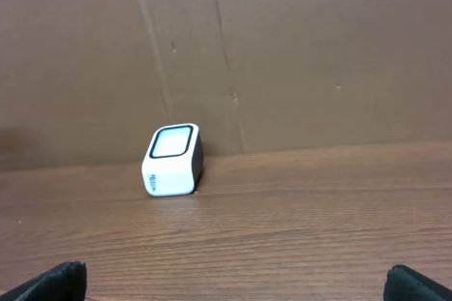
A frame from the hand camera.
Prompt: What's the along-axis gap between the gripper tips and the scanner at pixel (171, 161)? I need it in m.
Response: Roughly 0.402 metres.

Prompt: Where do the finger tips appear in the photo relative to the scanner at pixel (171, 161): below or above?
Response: In the photo, the finger tips are below the scanner at pixel (171, 161).

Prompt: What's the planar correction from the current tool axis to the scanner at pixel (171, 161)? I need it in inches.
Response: Move the gripper 4.3 inches to the left and 5.5 inches down.

